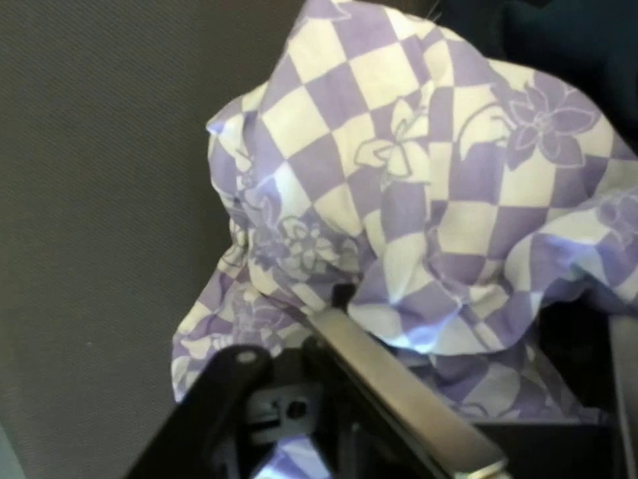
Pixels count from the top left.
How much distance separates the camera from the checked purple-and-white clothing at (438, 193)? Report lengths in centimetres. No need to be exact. 13
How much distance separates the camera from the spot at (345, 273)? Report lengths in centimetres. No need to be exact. 14
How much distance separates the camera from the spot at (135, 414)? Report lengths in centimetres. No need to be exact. 23
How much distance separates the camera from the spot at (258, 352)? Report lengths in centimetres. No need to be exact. 11
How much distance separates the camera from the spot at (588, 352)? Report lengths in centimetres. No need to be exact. 12
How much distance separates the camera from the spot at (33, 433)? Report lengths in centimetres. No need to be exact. 23
